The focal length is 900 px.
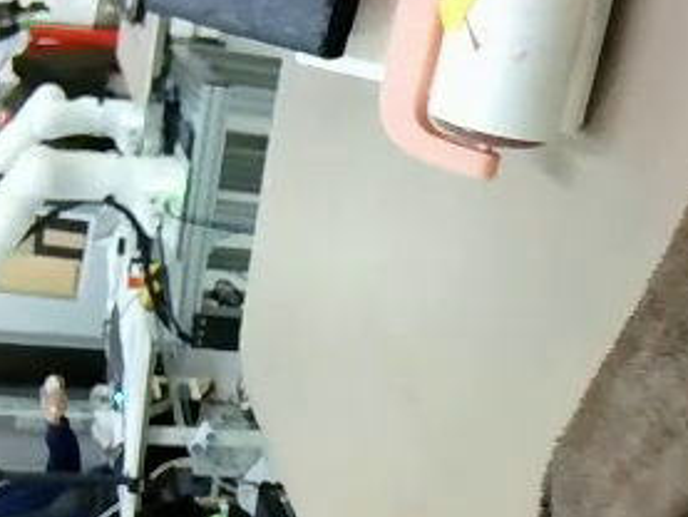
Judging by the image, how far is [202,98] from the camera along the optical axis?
2080mm

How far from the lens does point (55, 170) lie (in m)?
1.99

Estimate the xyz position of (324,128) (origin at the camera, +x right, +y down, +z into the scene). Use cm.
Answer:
(-1.4, -9.2, 63.4)

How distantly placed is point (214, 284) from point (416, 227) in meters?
1.76

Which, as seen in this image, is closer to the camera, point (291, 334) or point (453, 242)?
point (453, 242)

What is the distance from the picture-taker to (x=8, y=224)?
1989mm

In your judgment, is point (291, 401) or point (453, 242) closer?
point (453, 242)

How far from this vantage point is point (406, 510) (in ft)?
1.48

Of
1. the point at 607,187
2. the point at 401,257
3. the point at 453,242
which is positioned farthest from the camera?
the point at 401,257

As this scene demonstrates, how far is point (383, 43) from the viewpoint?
1.099ft

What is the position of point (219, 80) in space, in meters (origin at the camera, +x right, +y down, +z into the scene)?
(-0.297, -0.422, 2.122)

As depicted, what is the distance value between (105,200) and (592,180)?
6.157 ft

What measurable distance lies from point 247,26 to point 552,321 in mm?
162

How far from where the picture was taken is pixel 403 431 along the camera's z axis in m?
0.46

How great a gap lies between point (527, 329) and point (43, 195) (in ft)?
5.96

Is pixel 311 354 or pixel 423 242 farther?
pixel 311 354

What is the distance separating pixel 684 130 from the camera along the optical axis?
26.8 centimetres

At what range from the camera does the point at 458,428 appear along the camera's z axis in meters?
0.40

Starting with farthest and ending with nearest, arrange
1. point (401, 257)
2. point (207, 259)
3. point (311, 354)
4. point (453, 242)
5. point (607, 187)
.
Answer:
point (207, 259) > point (311, 354) > point (401, 257) > point (453, 242) > point (607, 187)

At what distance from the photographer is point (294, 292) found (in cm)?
67.6

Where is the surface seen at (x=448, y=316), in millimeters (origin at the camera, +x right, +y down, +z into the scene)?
(49, 27, 422)

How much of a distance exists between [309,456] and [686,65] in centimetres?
41.3
